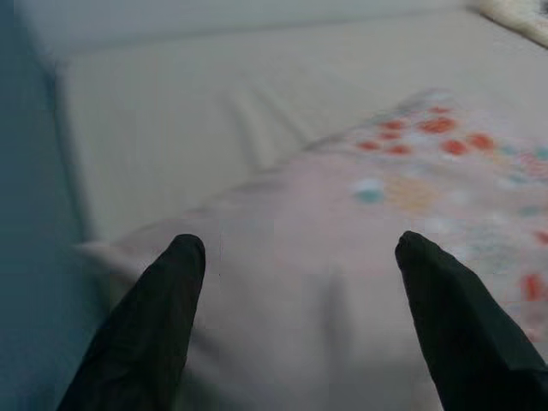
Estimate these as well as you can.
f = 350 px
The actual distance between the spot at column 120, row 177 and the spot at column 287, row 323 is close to 0.408 m.
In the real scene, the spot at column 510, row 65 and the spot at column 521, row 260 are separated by 0.796 m, point to point.
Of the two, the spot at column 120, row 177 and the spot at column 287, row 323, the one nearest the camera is the spot at column 287, row 323.
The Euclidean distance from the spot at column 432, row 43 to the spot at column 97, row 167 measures 0.894 m.
